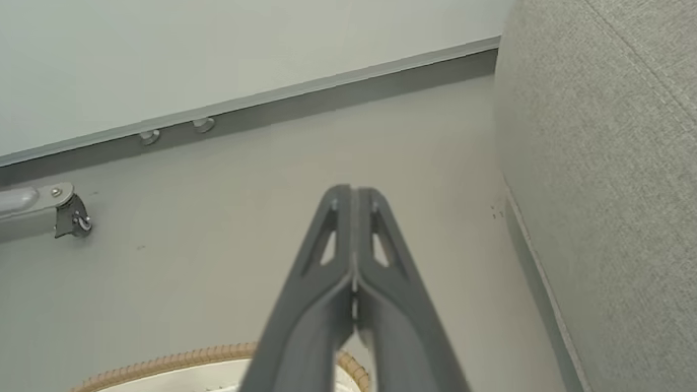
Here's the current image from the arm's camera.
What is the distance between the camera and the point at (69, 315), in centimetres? about 63.8 cm
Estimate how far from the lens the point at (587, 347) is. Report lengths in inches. about 12.6 in
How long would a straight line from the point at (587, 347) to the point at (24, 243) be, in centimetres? about 77.0 cm
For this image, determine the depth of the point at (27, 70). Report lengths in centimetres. about 66.4 cm
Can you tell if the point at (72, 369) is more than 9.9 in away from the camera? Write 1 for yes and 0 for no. 1
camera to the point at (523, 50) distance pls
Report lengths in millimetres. about 356 mm
